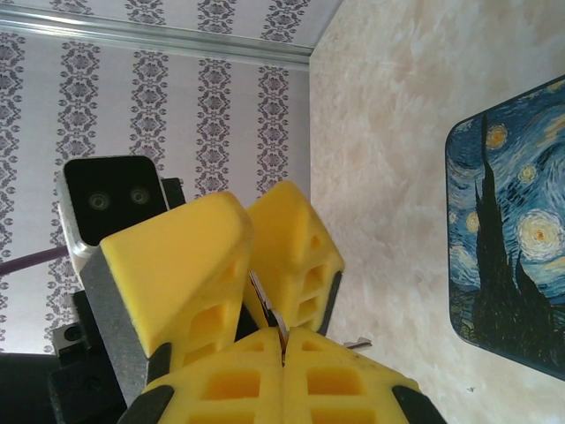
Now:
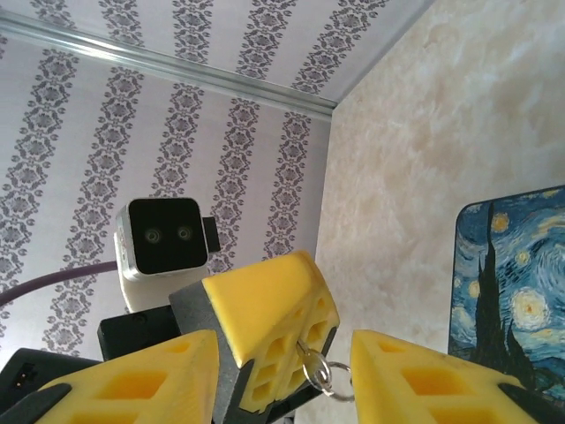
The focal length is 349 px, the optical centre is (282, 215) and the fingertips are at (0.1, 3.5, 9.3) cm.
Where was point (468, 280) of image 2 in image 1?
[465, 213]
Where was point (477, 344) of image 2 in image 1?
[481, 285]
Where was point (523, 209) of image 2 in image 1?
[523, 114]
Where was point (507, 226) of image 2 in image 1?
[505, 139]
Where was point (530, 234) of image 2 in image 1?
[534, 143]
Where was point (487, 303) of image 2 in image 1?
[489, 236]
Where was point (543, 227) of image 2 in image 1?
[550, 131]
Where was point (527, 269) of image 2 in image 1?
[534, 188]
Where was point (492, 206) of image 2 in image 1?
[485, 118]
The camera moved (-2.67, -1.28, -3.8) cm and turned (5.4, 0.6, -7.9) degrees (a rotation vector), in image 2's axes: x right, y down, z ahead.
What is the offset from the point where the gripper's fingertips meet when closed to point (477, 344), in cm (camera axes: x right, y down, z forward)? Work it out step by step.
In image 1: (481, 285)
Lens distortion: small
Corrected for the turn = (481, 285) rotated by (-5.4, -0.6, 7.9) degrees = (468, 347)
Disparity in x = 468 - 477 = -9 px, too small to triangulate
Estimated depth ≈ 22.1 cm
Right of the camera ≈ 12.5 cm
Down from the camera ≈ 8.2 cm
Offset = (right, down, depth) - fingertips = (12.5, 8.2, 22.1) - (0.1, 3.5, 9.3) = (12.4, 4.7, 12.8) cm
Between the fingers? no
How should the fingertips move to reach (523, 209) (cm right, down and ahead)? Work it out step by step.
In image 1: (523, 114)
Lens distortion: small
Corrected for the turn = (523, 114) rotated by (-5.4, -0.6, 7.9) degrees = (522, 182)
Disparity in y = 182 - 209 = -27 px
Pixels from centre = 182 - 215 = -33 px
Depth = (focal length * move down - pixels from centre * move ahead) / disparity = (349 * (-1.28) - (-33) * (-3.8)) / (-27) = (-446.72 - 125.4) / (-27) = -572.12 / (-27) = 21.2 cm
Right of the camera ≈ 14.8 cm
Down from the camera ≈ -0.4 cm
Offset = (right, down, depth) - fingertips = (14.8, -0.4, 21.2) - (0.1, 3.5, 9.3) = (14.7, -3.9, 11.9) cm
Between the fingers? no
